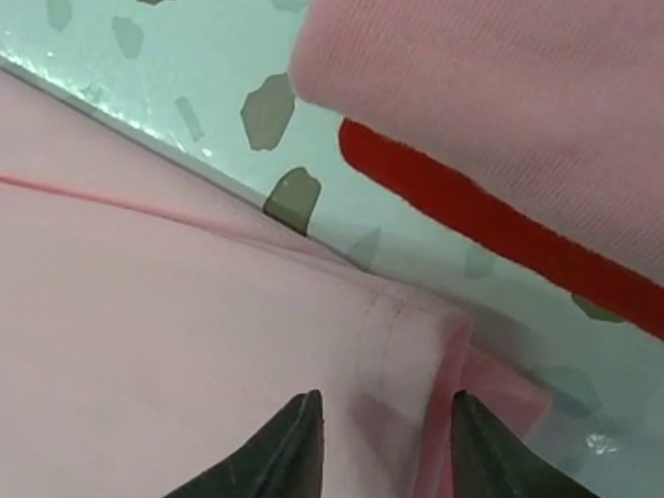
Tell me how far it is between the surface at column 120, row 319 and the surface at column 99, row 155. Use cm. Just the number. -> 4.3
Taking depth into account, what's the distance between the surface at column 347, row 38 and the surface at column 573, row 38? Use cm. Just the number. -> 2.6
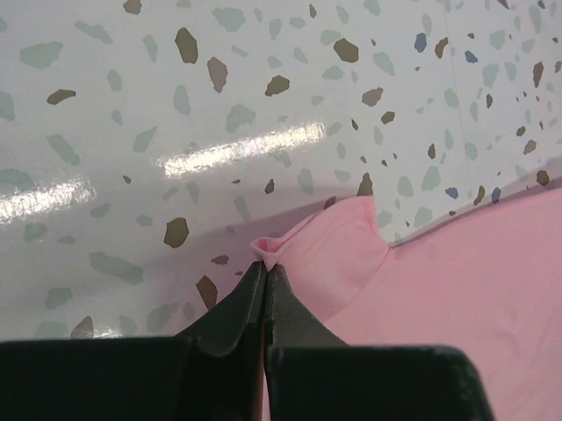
Tell me how far it is between the surface at column 459, row 67 and the surface at column 512, row 303. Use cm. Just the number. -> 22.5
Taking depth into account, what's the distance between the surface at column 488, row 85 and the surface at column 319, row 297? Use cm. Just the number. -> 24.4
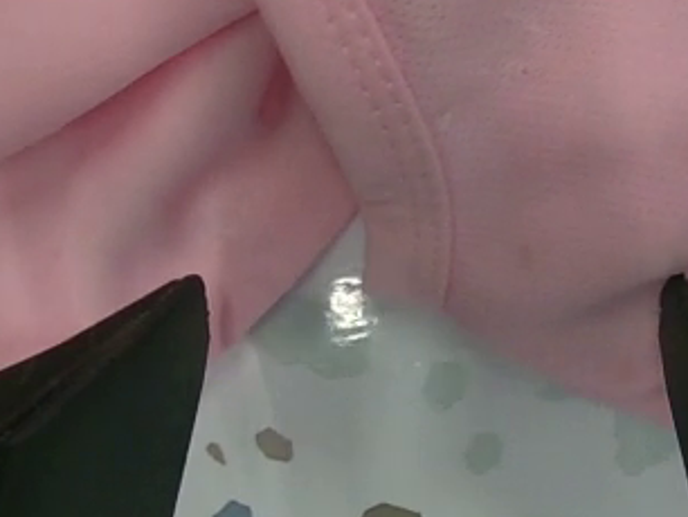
Tell me how far it is between the surface at column 590, row 369 and the surface at column 225, row 124. Use cm. Just the number. -> 7.5
Taking depth into account, what's the distance between the surface at column 93, row 313 and the surface at column 484, row 502? Use cm. Just the number. -> 8.4
